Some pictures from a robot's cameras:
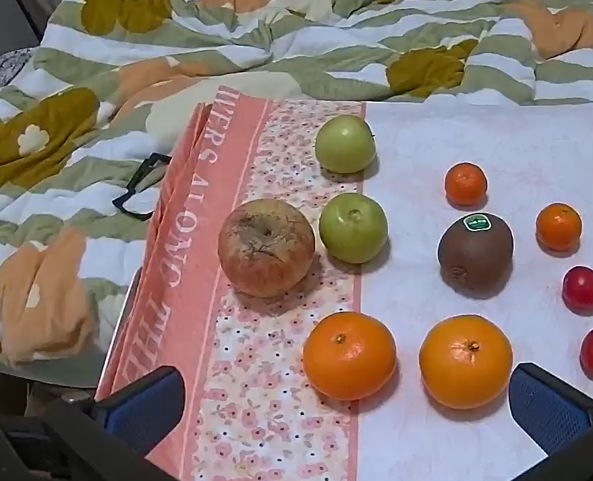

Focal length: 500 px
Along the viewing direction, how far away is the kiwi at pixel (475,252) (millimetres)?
approx. 340 millimetres

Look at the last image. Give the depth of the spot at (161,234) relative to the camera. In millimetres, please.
approx. 429 millimetres

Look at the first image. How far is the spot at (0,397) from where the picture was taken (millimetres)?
approx. 920 millimetres

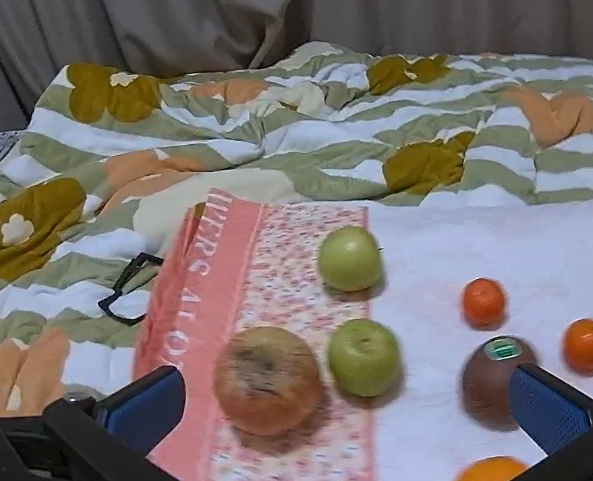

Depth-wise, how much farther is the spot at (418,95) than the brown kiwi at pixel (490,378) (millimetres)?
approx. 846 millimetres

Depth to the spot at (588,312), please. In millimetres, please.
approx. 358 millimetres

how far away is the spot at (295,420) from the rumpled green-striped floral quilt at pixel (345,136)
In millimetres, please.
approx. 764 millimetres

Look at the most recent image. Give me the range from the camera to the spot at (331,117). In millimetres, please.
approx. 1160 millimetres

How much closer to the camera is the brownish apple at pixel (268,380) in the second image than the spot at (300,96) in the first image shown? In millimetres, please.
585 millimetres

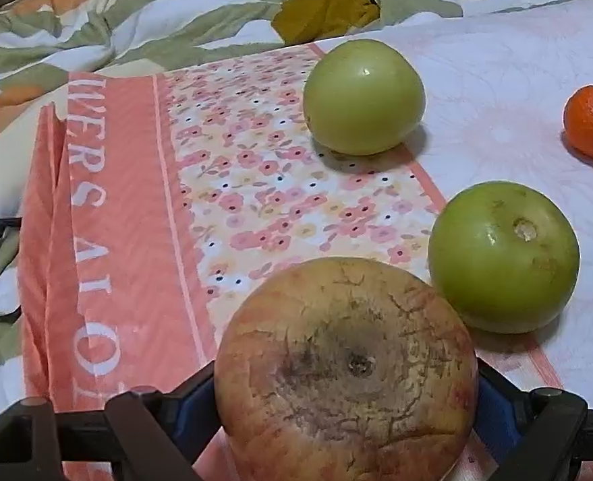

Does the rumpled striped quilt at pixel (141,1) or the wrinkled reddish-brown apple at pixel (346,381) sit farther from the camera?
the rumpled striped quilt

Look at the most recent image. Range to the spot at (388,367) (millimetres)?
approx. 112 millimetres

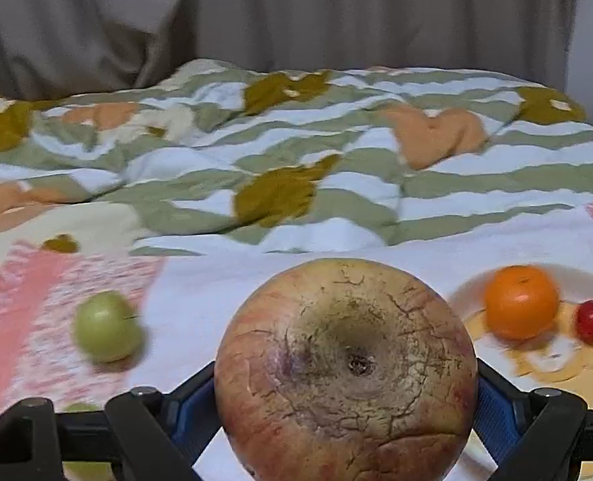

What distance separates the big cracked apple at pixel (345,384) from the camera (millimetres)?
approx. 110 millimetres

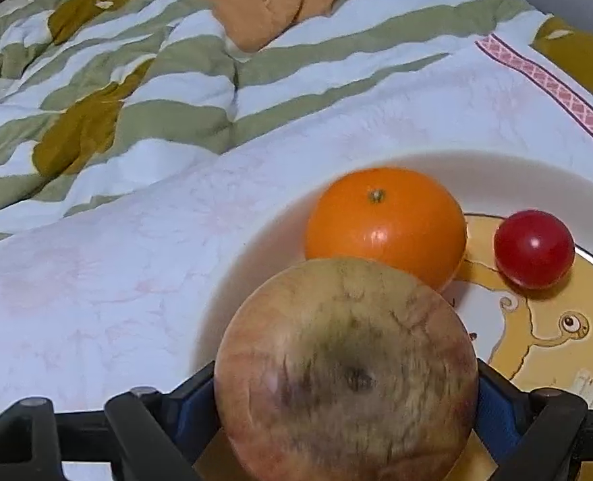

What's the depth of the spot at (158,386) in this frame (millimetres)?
approx. 195 millimetres

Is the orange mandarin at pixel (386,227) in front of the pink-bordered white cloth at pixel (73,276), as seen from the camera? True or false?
true

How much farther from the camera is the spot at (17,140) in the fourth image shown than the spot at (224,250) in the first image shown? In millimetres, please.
621 millimetres

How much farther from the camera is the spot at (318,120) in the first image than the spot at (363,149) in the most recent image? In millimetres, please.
288 millimetres

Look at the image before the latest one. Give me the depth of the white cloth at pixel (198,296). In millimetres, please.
approx. 435 millimetres

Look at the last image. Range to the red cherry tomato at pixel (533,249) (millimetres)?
approx. 177 millimetres

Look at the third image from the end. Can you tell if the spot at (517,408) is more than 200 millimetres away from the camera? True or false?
false

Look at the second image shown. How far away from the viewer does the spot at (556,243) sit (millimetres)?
approx. 428 millimetres

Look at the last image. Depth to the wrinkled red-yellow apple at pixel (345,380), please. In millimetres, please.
approx. 110 millimetres

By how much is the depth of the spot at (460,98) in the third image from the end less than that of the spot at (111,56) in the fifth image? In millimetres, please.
482 millimetres

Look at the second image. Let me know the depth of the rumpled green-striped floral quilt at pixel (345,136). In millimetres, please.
approx. 992 millimetres

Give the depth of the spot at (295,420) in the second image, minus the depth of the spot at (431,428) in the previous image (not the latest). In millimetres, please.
200 millimetres

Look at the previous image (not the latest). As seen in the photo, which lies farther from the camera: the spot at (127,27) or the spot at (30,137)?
the spot at (127,27)

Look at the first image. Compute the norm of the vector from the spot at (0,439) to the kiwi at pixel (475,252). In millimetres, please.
approx. 322 millimetres

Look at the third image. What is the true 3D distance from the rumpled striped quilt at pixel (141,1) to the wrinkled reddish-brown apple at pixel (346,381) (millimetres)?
approx. 833 millimetres

